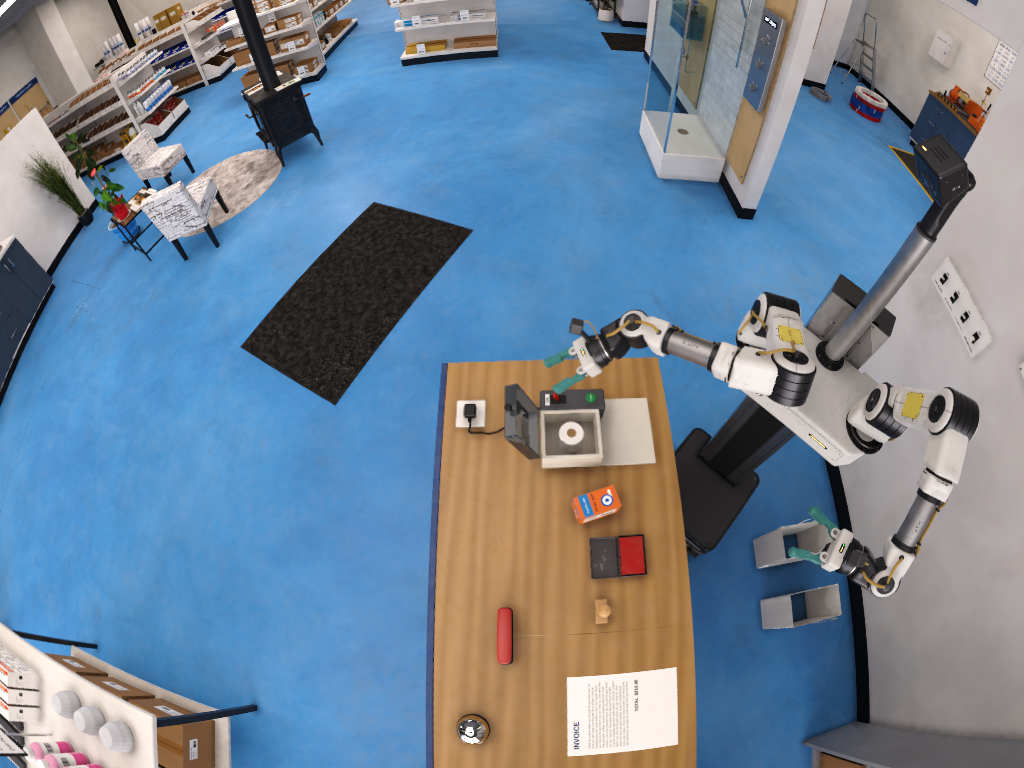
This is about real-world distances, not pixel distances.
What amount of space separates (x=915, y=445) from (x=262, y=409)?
3.30 metres

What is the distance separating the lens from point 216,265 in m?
3.07

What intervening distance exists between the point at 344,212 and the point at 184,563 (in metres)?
2.69

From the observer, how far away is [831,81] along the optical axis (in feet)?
15.56

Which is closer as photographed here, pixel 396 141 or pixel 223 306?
pixel 223 306

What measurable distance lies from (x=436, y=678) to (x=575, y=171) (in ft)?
11.23

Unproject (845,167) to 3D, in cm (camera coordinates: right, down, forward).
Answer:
(341.9, -221.9, 346.4)

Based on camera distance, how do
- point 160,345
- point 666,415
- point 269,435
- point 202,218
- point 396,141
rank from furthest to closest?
1. point 396,141
2. point 202,218
3. point 160,345
4. point 269,435
5. point 666,415

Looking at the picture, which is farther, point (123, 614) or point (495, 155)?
point (495, 155)

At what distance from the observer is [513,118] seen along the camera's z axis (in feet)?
12.46

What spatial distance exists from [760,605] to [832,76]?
7.79 meters

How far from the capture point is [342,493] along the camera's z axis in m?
2.15

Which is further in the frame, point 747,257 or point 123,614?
point 747,257

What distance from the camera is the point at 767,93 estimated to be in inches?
86.60

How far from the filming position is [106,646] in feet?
5.43

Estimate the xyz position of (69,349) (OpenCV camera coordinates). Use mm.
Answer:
(-4060, -317, 2808)

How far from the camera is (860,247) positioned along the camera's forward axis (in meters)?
2.88

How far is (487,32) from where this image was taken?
4670 millimetres

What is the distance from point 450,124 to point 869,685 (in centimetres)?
511.0

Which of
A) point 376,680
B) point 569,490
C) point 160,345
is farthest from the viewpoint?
point 160,345

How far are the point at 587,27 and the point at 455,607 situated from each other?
7.34 m

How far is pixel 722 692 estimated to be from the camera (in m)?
1.58

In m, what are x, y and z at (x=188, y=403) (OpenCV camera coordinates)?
(-2.087, 0.126, 2.451)
